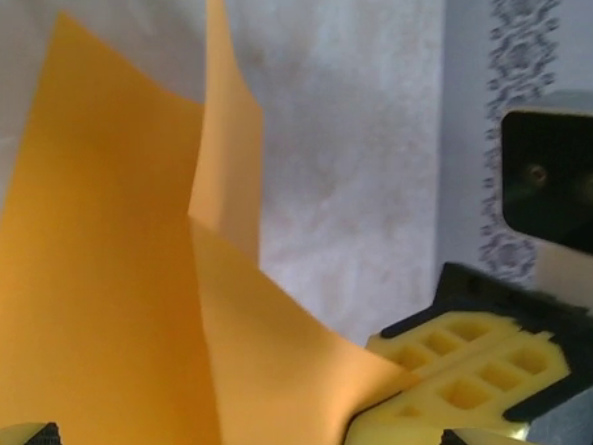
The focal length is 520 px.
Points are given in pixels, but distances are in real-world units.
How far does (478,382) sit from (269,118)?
0.662ft

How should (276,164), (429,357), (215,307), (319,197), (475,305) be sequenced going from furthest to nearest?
(319,197) > (276,164) > (475,305) > (429,357) > (215,307)

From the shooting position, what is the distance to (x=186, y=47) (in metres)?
0.23

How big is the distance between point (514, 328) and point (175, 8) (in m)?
0.18

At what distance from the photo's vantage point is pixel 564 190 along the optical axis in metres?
0.16

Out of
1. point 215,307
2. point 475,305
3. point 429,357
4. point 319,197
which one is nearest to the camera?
point 215,307

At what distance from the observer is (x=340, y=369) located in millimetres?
117

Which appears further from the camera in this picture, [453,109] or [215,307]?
[453,109]

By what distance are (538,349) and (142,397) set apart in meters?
0.14

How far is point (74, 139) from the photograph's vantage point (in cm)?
18.1

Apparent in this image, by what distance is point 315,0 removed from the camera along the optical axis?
341 millimetres

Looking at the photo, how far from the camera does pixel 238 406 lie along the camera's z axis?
0.11 m

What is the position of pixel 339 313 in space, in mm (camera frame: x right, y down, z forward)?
(32, 69, 393)

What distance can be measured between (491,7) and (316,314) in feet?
1.61

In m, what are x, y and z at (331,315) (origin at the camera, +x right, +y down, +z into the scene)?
(0.025, 0.069, 0.380)

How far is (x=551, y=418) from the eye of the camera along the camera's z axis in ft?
0.40

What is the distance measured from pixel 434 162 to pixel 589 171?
46.4cm

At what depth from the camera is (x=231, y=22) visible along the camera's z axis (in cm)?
26.3

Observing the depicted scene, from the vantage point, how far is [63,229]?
177 millimetres

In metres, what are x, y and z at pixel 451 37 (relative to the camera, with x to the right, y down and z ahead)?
(0.192, -0.229, 0.680)

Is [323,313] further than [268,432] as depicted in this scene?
Yes

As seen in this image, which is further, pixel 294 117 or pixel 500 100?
pixel 500 100

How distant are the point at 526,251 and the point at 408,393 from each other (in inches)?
23.10
